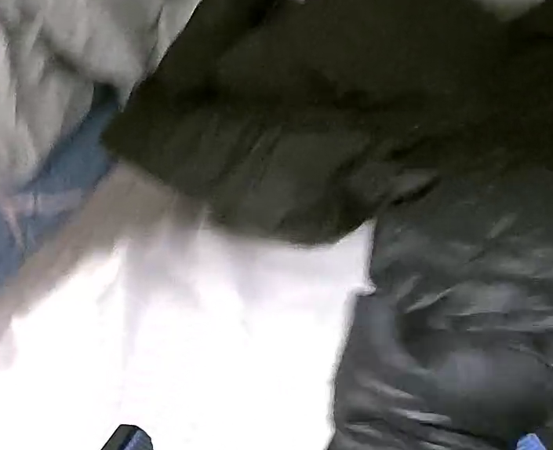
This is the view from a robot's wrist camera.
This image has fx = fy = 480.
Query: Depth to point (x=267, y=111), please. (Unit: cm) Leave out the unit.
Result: 28.5
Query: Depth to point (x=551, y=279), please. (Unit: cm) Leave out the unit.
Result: 16.1
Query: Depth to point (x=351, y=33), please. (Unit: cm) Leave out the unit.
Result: 29.8
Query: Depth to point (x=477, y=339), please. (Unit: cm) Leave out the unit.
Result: 15.3
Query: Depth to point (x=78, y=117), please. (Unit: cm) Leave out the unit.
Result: 50.5
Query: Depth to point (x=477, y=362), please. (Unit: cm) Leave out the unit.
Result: 14.5
